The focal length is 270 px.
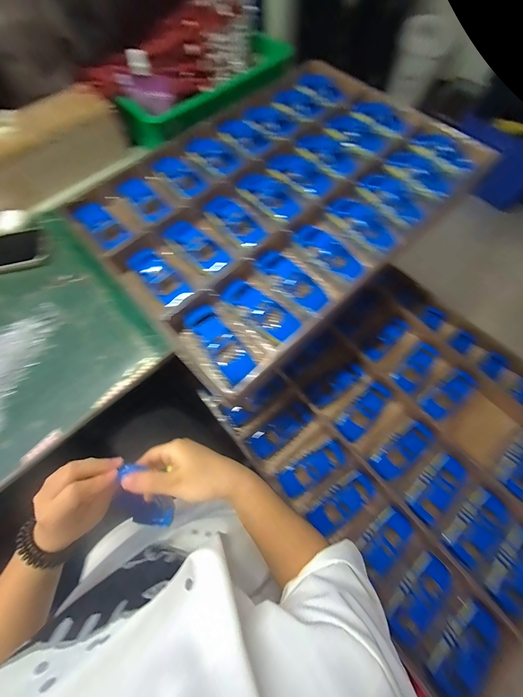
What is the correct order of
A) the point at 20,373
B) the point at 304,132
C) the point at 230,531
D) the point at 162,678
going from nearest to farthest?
the point at 162,678 < the point at 230,531 < the point at 20,373 < the point at 304,132

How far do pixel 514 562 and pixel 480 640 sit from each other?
0.125 meters

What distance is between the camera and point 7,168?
463 mm

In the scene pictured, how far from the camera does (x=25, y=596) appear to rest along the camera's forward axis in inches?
10.77

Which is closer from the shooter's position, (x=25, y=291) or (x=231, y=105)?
(x=25, y=291)

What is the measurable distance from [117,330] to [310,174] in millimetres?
444

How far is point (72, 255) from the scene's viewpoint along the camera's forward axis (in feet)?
1.551

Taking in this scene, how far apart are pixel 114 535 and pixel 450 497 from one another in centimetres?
57.3

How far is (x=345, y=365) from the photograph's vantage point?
1.835ft

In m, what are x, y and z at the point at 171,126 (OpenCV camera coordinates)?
(-0.190, -0.469, 0.561)

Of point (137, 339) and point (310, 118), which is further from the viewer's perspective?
point (310, 118)

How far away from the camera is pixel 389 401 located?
0.528 m

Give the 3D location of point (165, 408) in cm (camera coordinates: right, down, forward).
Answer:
(-19.2, 12.0, 53.3)

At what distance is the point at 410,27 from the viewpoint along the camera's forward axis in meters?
1.553

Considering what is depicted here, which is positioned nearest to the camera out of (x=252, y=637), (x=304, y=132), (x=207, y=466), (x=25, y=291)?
(x=252, y=637)

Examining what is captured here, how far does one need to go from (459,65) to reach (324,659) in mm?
2663

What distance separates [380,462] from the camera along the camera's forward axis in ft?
1.625

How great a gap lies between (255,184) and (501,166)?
1.689 m

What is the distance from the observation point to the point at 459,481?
473mm

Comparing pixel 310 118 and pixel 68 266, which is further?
pixel 310 118

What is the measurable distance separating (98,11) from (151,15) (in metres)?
0.105

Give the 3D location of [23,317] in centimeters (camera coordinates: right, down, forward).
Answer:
(-37.3, -4.8, 41.7)

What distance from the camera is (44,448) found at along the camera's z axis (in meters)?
0.358
